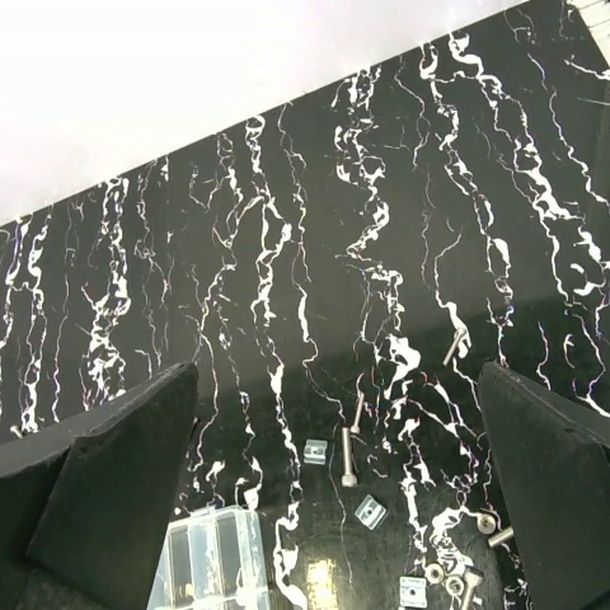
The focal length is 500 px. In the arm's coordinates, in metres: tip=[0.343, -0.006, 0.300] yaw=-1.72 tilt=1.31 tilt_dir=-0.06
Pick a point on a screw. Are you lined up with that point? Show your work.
Screw: at (350, 479)
Where the gripper would land if lowered vertically: (465, 473)
Error right in the image ≈ -0.093 m
Error up in the image ≈ -0.001 m
Image right, in the arm's axes = (cos(yaw), sin(yaw)) = (cos(-1.72), sin(-1.72)) = (-0.149, -0.989)
Image up, in the arm's axes = (-sin(yaw), cos(yaw)) = (0.989, -0.149)
Move = error right × image right + error up × image up = -0.093 × (-0.149, -0.989) + (-0.001) × (0.989, -0.149) = (0.013, 0.092) m
Target = tip + move = (0.343, -0.006) + (0.013, 0.092) = (0.356, 0.086) m
Distance to move = √(0.013² + 0.092²) = 0.093 m
Lined up (within 0.02 m)? 0.093 ≥ 0.02, so no
